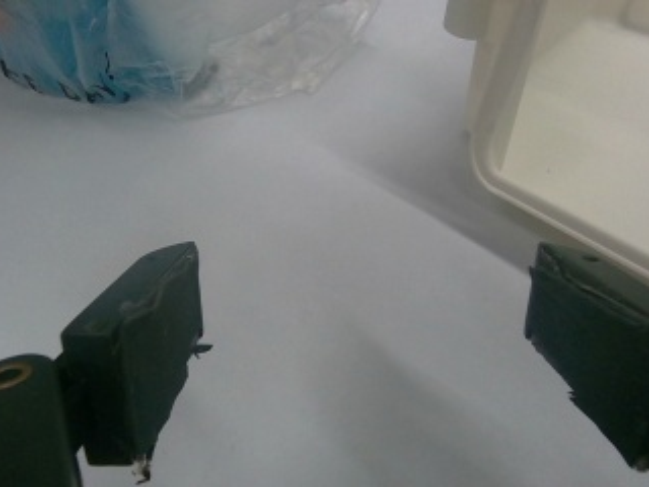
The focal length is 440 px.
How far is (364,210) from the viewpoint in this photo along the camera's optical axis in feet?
0.587

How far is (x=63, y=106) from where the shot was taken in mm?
222

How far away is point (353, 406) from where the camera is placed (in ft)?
0.432

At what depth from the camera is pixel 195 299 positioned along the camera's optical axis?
0.303ft

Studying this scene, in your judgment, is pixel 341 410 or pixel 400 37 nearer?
pixel 341 410

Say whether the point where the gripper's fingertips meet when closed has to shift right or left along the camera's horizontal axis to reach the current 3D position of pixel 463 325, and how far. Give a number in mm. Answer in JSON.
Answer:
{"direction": "right", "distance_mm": 38}

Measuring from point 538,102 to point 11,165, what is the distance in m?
0.252

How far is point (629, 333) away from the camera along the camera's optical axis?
0.068 m

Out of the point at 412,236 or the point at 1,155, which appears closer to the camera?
the point at 412,236

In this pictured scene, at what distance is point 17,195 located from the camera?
18.5cm

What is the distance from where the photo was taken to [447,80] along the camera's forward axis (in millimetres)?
235

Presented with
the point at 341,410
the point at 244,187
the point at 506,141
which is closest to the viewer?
the point at 341,410

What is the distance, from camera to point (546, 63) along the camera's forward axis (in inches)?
9.47

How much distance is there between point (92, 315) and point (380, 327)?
98mm

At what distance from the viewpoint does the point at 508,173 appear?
19.0cm

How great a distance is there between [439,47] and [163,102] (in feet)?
0.517

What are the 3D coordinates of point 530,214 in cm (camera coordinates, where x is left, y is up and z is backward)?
(-8.3, 1.2, -17.7)

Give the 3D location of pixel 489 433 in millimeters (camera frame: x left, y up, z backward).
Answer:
(-48, -55, -127)

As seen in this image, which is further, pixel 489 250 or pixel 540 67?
pixel 540 67

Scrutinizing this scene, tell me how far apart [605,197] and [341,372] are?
13.4cm

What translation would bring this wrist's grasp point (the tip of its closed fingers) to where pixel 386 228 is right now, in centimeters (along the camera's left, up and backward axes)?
(-1.5, 1.4, -6.1)

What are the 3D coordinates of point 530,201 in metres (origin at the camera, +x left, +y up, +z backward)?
(-0.074, 0.015, -0.158)

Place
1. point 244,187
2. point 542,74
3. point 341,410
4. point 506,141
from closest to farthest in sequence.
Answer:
point 341,410, point 506,141, point 244,187, point 542,74

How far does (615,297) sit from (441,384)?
0.073 meters

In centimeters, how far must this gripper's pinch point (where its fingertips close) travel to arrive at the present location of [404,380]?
4.5

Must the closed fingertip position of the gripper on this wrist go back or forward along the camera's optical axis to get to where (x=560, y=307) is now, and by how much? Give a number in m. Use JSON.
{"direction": "back", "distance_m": 0.030}
